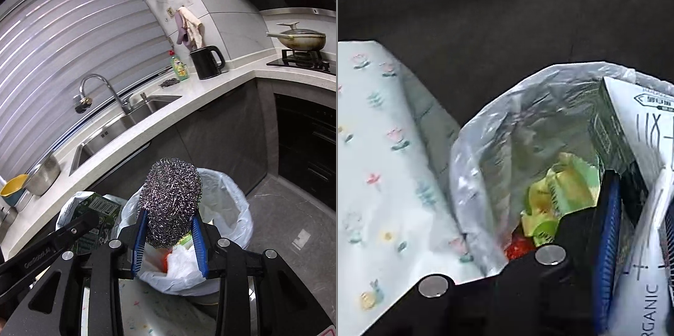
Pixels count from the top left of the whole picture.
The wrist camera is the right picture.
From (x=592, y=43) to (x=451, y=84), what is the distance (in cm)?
25.8

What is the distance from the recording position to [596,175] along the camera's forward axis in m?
0.341

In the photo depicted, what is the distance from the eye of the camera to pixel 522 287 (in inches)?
3.05

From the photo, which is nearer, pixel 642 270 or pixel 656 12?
pixel 642 270

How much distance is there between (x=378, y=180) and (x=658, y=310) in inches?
9.01

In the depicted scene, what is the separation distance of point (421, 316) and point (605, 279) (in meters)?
0.040

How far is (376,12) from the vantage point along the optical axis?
40.5cm

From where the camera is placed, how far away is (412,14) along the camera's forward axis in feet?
1.422

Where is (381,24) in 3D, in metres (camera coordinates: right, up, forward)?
(-0.157, 0.154, 0.423)

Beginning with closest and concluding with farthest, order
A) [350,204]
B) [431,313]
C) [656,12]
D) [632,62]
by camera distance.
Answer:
[431,313], [350,204], [656,12], [632,62]

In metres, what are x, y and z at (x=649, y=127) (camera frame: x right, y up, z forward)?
(0.042, 0.011, 0.108)

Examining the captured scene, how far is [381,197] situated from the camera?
26.6 cm

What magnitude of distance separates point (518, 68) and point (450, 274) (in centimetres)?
43.2

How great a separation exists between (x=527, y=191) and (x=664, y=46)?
53.6cm

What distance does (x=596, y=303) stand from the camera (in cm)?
7.5

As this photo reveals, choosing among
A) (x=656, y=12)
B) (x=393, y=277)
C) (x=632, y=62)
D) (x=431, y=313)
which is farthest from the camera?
(x=632, y=62)

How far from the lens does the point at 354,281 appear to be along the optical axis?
235 millimetres

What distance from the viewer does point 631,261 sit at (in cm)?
9.0

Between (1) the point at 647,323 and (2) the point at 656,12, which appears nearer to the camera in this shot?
(1) the point at 647,323

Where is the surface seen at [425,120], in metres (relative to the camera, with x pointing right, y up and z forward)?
(-0.090, 0.048, 0.424)

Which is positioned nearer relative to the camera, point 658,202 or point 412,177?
point 658,202

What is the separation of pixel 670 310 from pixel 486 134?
0.215 meters

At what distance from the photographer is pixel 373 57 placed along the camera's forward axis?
33.6cm
